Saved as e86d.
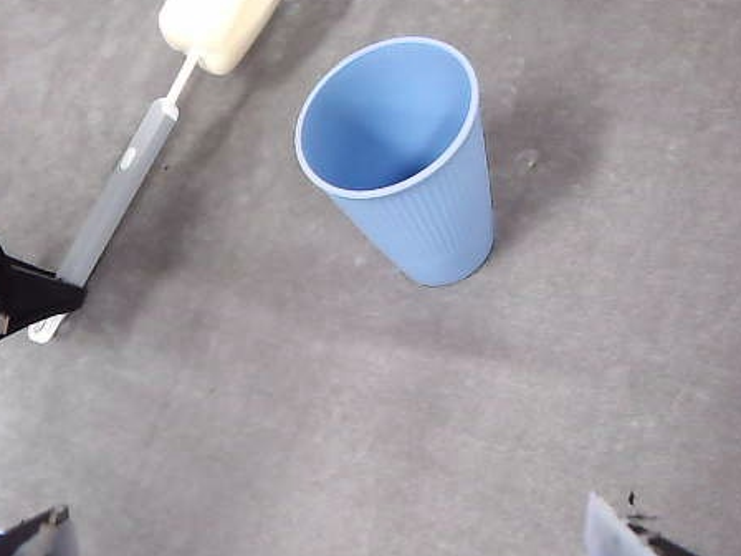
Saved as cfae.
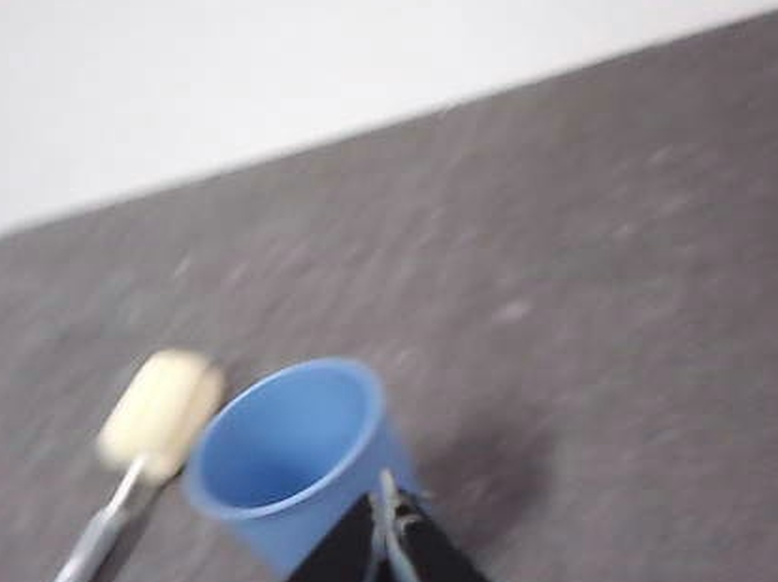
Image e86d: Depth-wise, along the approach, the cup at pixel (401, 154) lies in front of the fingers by 0.301 meters.
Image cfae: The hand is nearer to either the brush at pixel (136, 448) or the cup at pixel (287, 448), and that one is the cup.
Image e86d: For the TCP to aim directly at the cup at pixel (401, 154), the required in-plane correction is 0.034 meters right and 0.042 meters up.
